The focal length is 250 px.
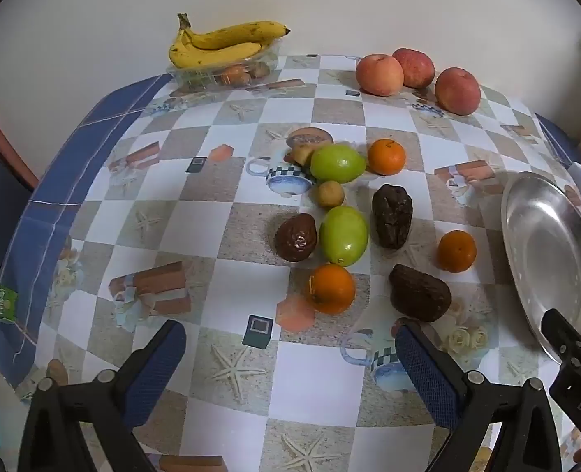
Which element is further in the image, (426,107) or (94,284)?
(426,107)

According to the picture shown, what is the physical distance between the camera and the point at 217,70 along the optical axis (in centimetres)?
32.5

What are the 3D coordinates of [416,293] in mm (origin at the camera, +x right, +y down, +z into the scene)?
(93, 42, 166)

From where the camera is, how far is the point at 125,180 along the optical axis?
11.03 inches

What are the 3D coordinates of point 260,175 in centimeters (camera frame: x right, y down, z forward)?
(-3.1, -6.3, 25.8)

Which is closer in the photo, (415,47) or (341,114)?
(341,114)

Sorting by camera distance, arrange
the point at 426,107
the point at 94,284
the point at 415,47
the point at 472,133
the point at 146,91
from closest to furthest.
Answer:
the point at 94,284 → the point at 472,133 → the point at 426,107 → the point at 415,47 → the point at 146,91

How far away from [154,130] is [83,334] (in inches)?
11.91

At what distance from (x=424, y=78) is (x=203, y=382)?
0.49m

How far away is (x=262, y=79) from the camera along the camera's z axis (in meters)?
0.37

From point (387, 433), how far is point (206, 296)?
185mm

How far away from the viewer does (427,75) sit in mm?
303

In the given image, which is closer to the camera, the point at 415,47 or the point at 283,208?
the point at 283,208

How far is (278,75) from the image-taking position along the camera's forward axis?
1.220ft

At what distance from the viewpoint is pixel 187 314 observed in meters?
0.19

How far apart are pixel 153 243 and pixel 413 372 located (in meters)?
0.24

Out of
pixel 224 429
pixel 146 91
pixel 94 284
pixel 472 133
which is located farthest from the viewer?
pixel 146 91

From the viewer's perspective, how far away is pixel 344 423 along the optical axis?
0.14m

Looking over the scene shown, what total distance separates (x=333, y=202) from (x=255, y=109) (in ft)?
0.64

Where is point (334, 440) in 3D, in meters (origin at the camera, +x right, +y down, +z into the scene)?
(0.032, 0.148, 0.137)

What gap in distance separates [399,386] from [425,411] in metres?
0.03

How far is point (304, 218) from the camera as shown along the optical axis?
0.20 meters

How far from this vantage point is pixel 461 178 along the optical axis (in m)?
0.24
